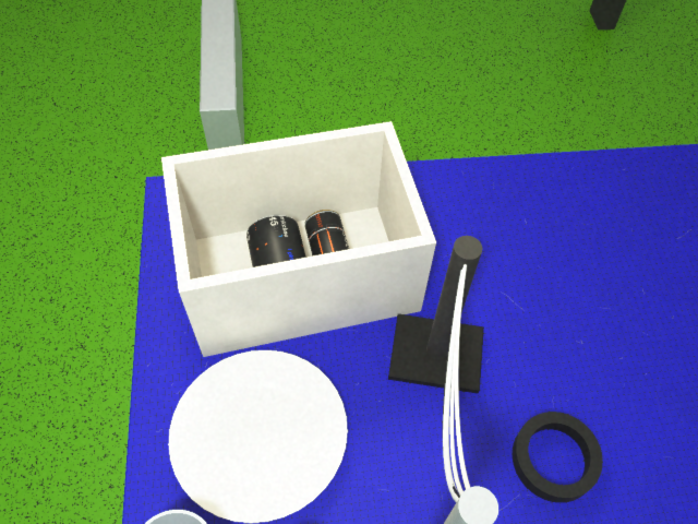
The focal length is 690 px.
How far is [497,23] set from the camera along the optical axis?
97.42 inches

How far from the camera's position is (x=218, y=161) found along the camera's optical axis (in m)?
0.884

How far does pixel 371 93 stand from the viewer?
2.266 m

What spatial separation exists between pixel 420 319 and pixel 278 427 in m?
0.236

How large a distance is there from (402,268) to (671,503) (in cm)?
43.4

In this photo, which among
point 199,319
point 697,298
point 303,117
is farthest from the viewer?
point 303,117

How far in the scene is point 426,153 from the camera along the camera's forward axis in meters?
2.131

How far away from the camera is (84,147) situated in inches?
83.11

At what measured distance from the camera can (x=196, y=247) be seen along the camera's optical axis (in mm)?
994

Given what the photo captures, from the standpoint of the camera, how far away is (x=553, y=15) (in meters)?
2.507

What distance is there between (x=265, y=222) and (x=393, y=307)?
0.208 meters

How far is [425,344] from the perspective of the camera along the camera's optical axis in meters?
0.913

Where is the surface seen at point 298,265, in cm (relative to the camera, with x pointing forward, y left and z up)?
(79.2, 5.8, -0.4)

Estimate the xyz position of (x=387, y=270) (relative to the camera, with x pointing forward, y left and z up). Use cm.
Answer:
(84.0, -4.7, -1.0)

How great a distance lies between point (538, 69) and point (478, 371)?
5.691ft

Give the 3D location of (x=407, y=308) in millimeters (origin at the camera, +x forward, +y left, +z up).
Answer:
(939, -80, -63)

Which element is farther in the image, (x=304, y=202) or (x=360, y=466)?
(x=304, y=202)

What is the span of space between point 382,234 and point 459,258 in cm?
33.3

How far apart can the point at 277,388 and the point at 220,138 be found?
124.1cm

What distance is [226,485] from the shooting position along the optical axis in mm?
818

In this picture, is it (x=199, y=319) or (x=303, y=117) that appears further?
(x=303, y=117)

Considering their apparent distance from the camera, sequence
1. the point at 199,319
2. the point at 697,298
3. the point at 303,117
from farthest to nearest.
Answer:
the point at 303,117 > the point at 697,298 > the point at 199,319
